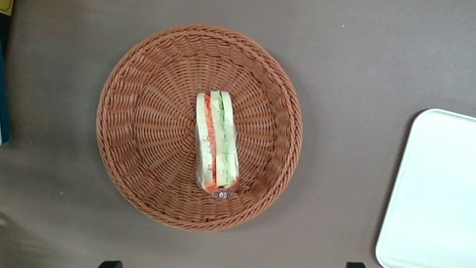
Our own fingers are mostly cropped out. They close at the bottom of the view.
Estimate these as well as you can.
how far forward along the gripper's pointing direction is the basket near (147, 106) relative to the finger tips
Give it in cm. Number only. 41.7
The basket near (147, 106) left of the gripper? yes
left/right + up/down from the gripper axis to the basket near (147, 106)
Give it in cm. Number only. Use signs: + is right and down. (-16.3, -4.4)
